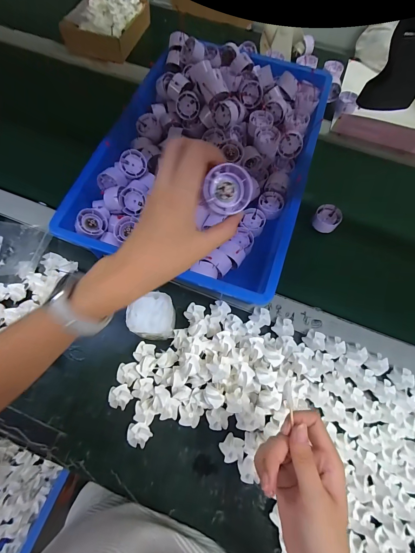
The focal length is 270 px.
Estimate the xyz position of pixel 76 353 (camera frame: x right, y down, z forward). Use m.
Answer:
(-0.210, 0.124, 0.429)

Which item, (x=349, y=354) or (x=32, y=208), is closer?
(x=349, y=354)

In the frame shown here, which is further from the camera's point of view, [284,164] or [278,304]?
[284,164]

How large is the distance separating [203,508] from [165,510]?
51mm

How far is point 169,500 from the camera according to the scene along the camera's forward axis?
0.361 m

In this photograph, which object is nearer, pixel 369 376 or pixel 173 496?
pixel 173 496

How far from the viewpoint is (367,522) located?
33.8 cm

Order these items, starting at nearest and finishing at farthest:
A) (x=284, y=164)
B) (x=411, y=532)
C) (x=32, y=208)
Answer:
(x=411, y=532)
(x=284, y=164)
(x=32, y=208)

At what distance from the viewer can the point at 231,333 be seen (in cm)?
40.4

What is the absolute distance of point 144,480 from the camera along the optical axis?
0.368 meters

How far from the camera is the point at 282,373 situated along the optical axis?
0.383 m

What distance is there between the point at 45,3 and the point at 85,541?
1915mm

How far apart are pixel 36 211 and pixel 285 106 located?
2.099 ft

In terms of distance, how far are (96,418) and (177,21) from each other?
104.5cm

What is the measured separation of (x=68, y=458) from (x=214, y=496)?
21.2cm

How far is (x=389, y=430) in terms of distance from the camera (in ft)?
1.231

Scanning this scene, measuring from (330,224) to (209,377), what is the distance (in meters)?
0.348

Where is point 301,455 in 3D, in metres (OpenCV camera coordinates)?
(0.085, 0.161, 0.241)

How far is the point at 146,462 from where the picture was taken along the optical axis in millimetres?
375

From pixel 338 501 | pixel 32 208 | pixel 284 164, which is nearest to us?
pixel 338 501

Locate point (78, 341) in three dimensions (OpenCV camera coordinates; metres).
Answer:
(-0.210, 0.106, 0.436)

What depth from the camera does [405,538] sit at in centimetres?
33.3

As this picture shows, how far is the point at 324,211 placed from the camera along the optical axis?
1.643 ft
